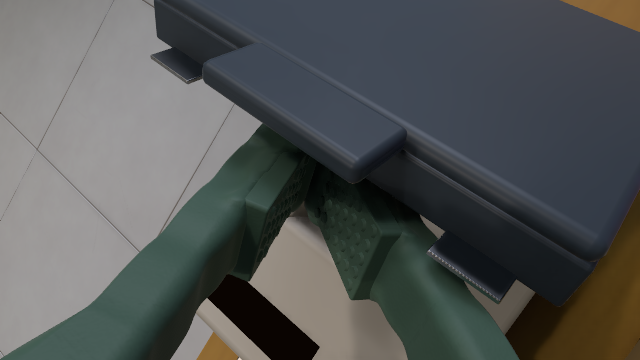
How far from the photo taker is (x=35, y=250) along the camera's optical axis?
1.530 meters

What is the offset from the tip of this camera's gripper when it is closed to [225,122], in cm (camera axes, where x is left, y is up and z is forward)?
(25.0, 14.7, 113.4)

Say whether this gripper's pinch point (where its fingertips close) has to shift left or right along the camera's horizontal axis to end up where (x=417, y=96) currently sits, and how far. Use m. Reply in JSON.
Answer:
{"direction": "right", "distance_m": 0.023}

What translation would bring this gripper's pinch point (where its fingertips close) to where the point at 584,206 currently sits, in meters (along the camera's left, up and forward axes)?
(-0.049, -0.011, -0.051)

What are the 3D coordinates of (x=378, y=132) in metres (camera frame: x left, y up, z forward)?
(-0.011, 0.009, 0.092)

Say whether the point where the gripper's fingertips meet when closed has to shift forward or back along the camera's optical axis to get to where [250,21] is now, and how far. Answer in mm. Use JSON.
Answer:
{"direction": "back", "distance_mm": 18}

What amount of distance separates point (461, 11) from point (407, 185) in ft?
0.235

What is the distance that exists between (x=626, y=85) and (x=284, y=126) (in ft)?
0.304

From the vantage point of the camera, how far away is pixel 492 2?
0.152 m

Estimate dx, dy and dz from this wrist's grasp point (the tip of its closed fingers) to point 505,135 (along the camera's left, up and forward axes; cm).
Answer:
(-4.0, 0.3, -3.8)

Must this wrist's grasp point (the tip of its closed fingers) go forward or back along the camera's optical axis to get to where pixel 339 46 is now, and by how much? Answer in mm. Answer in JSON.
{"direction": "back", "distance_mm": 21}

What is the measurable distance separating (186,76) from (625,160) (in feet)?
0.340

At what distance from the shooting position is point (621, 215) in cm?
8.6

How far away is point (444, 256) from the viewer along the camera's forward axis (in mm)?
93

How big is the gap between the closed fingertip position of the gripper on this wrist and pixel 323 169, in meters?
0.013

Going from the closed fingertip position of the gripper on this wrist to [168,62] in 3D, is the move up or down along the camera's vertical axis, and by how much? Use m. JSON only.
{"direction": "up", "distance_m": 0.026}

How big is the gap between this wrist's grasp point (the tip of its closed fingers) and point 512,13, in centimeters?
7.8

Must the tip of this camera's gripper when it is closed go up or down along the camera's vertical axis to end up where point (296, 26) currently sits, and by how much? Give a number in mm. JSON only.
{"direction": "up", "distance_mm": 33}

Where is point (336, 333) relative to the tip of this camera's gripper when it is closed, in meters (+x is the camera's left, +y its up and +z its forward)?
(-0.009, -0.070, 0.064)

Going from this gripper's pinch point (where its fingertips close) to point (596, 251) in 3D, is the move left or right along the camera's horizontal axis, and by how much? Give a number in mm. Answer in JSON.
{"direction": "right", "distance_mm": 48}
